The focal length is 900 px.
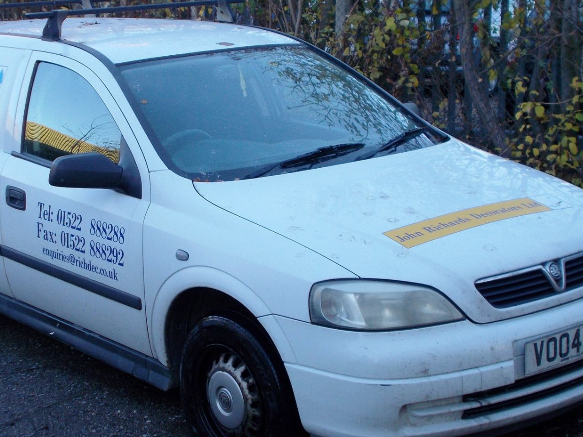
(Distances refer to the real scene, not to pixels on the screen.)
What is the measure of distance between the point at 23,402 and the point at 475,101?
15.5 ft

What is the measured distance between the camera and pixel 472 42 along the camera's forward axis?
24.4 ft

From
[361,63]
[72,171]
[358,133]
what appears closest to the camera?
[72,171]

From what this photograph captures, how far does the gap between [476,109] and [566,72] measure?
76cm

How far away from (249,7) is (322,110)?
4.66 meters

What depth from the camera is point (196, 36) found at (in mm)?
4497

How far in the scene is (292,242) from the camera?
3140mm

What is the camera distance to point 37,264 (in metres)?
4.13

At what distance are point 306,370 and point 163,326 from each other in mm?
800

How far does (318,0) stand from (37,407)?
16.8 feet

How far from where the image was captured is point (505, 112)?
7490mm

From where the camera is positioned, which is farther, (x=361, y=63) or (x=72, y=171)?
(x=361, y=63)

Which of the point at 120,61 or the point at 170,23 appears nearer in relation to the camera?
the point at 120,61

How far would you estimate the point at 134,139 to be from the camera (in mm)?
3738

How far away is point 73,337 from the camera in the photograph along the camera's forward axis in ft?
13.5

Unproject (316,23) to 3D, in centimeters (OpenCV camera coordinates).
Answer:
(23, -177, 818)

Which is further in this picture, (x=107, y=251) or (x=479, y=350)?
(x=107, y=251)

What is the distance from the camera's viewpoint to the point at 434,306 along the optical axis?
2.99 meters

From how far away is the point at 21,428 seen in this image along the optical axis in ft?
12.7

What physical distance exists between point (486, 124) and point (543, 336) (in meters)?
4.59

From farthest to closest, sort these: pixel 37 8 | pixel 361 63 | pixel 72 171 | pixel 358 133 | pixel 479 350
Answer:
pixel 37 8
pixel 361 63
pixel 358 133
pixel 72 171
pixel 479 350

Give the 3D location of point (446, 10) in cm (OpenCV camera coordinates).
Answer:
(131, -176, 764)

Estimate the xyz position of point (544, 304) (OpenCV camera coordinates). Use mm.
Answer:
(870, 296, 3134)
